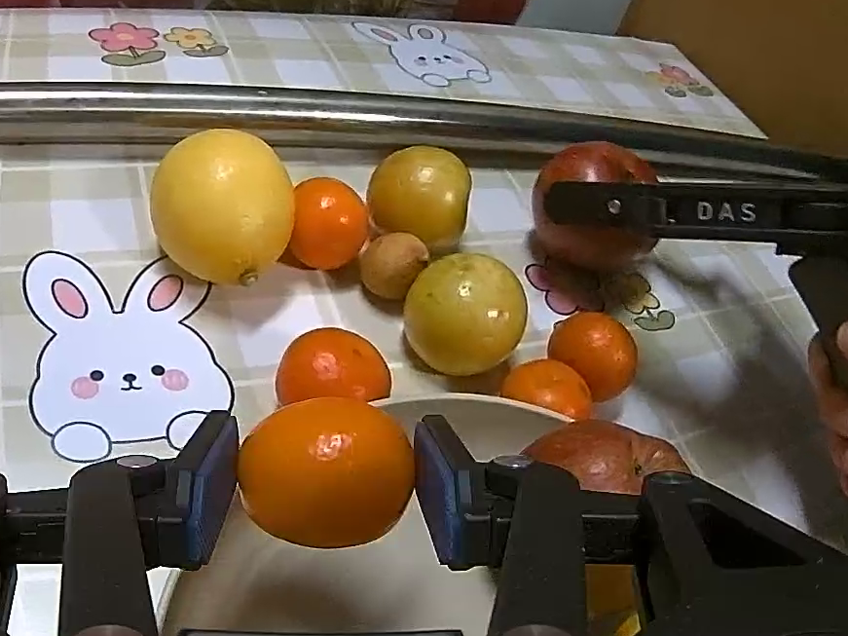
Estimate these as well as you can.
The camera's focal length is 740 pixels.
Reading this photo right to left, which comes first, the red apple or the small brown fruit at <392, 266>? the red apple
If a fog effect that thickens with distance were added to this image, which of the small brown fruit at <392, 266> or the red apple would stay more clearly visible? the red apple
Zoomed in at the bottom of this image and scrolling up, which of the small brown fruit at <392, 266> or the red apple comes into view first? the red apple
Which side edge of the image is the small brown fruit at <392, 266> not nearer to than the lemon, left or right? left
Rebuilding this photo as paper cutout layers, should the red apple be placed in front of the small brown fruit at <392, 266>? yes
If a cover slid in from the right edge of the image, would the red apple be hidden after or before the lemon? before
